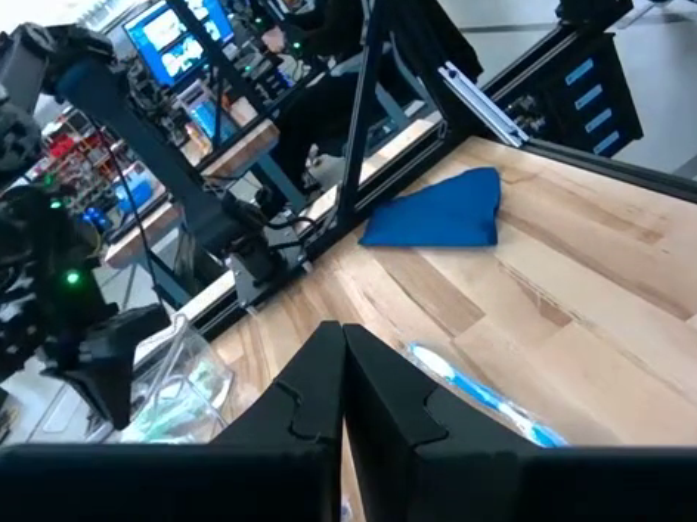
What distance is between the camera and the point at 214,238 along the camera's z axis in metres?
0.657

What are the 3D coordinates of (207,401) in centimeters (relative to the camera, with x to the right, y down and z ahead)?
(-18.1, 18.1, 59.9)

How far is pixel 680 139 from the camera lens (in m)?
1.709

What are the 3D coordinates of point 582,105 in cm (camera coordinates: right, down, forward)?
(34.2, -22.9, 73.4)

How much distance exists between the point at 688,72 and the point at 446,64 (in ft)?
5.877

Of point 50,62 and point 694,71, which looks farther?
point 694,71

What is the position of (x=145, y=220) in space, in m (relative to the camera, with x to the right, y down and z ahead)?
(-0.736, -0.147, 1.677)

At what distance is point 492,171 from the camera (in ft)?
2.004

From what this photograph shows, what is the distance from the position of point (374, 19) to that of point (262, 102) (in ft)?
3.975

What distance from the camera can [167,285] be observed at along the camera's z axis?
5.815 ft

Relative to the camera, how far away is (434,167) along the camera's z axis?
0.712 meters

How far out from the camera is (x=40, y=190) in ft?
1.174

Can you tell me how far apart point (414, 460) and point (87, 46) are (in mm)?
619

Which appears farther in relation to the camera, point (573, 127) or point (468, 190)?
point (573, 127)

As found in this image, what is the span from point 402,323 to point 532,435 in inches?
7.41

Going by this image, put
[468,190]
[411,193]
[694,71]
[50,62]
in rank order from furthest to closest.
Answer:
[694,71] > [411,193] > [468,190] > [50,62]

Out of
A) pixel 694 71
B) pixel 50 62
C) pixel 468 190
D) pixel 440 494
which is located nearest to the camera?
pixel 440 494

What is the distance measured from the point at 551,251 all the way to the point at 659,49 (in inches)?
88.26

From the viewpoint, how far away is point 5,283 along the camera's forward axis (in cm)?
31.7

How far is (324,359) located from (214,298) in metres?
0.736

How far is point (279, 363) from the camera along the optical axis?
586mm

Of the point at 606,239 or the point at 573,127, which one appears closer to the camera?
the point at 606,239

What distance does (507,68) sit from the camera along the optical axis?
0.761 m
